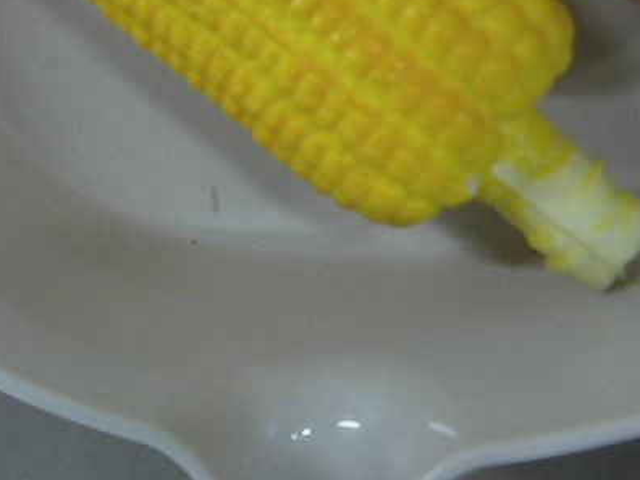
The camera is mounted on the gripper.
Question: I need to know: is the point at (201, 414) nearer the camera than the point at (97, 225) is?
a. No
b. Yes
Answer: b

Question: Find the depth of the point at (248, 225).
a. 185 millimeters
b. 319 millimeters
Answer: a

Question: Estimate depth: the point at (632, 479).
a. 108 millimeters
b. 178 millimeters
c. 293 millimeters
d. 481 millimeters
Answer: b

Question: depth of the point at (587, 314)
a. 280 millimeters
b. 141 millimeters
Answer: b

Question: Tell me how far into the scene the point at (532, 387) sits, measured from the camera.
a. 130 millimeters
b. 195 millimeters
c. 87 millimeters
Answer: a

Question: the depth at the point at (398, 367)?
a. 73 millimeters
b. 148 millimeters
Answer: b

